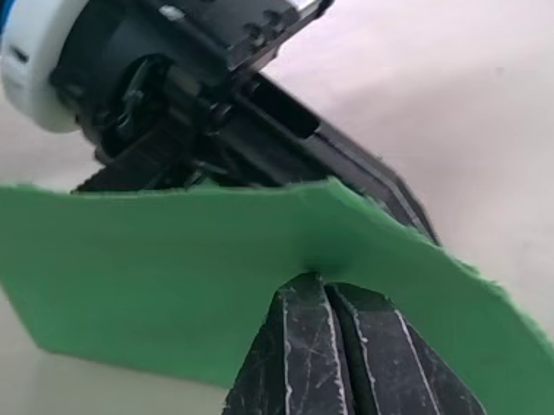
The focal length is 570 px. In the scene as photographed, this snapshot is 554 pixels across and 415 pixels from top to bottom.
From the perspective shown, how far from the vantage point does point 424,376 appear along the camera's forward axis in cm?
6.6

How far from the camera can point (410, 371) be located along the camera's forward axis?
0.217 feet

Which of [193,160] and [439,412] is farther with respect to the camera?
[193,160]

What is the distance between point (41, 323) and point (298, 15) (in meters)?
0.108

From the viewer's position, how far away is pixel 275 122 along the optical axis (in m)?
0.148

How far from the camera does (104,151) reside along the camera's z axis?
0.494 ft

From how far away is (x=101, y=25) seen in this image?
13.6 centimetres

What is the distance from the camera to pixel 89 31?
0.448 ft

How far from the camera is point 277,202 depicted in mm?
89

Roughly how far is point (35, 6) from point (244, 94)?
0.172ft

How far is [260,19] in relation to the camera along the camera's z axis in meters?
0.142

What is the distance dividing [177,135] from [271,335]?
0.085m

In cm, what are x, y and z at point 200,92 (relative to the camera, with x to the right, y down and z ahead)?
(-1.8, -2.7, 13.5)

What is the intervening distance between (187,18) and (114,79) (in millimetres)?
22

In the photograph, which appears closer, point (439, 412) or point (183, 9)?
point (439, 412)

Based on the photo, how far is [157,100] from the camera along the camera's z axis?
0.143m

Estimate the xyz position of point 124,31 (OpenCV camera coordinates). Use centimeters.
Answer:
(-3.5, -4.1, 13.4)

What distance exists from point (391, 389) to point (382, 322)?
13mm

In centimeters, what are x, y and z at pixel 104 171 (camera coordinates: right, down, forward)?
(-4.1, -0.9, 13.9)
